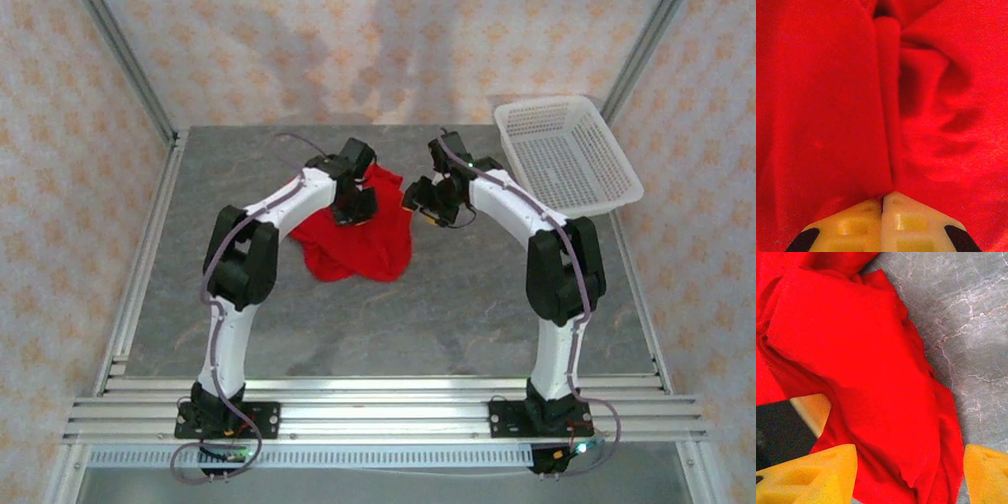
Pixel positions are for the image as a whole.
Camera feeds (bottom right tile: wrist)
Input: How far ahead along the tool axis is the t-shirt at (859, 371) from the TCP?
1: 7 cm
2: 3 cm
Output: 1
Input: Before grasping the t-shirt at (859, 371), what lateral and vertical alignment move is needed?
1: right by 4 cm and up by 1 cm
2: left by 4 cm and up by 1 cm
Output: 2
